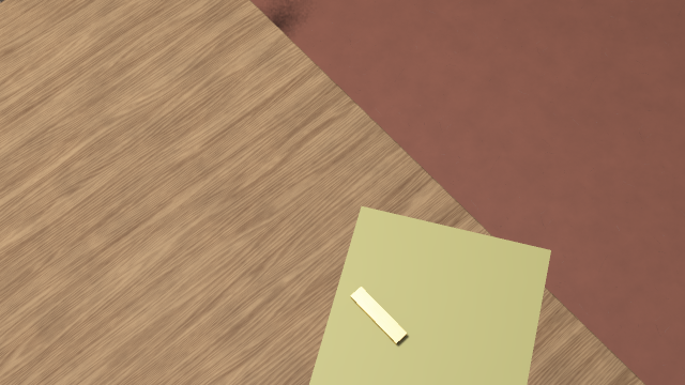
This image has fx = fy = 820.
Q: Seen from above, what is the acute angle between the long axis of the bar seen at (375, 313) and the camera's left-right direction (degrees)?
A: 48 deg
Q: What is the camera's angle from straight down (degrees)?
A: 26 deg
